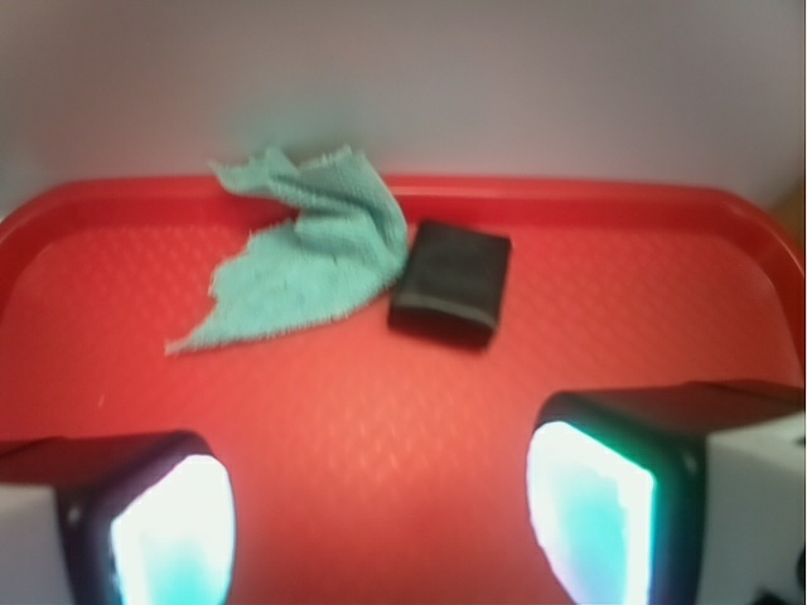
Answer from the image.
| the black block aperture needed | 1.5 in |
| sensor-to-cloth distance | 7.4 in |
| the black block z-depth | 6.4 in |
